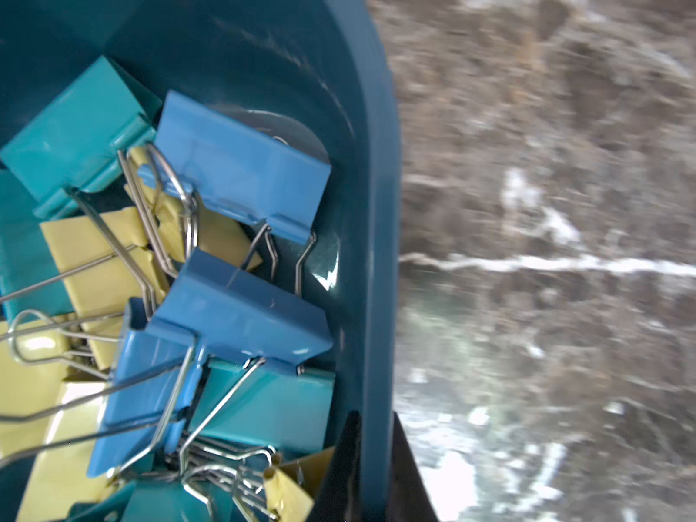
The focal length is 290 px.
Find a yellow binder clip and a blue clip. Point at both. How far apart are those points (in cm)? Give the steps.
Yellow binder clip: pixel (99, 289), depth ≈ 10.4 cm
Blue clip: pixel (255, 180), depth ≈ 10.2 cm
Gap in the image plane ≈ 6.7 cm
Depth gap = 10.4 - 10.2 = 0.2 cm
Distance = √(gap in the image plane² + depth gap²) = √(6.7² + 0.2²) = 6.7 cm
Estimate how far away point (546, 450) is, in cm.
14.9
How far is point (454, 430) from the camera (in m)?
0.144
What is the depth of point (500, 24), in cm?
12.1
